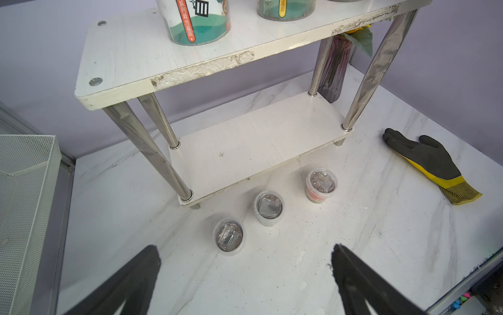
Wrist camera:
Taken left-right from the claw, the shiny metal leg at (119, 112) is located 14.5 cm to the left.
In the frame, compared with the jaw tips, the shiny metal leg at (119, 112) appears higher.
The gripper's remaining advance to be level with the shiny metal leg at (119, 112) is 13.8 cm.
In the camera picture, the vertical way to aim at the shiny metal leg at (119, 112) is up.
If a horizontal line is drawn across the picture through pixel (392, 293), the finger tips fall above it.
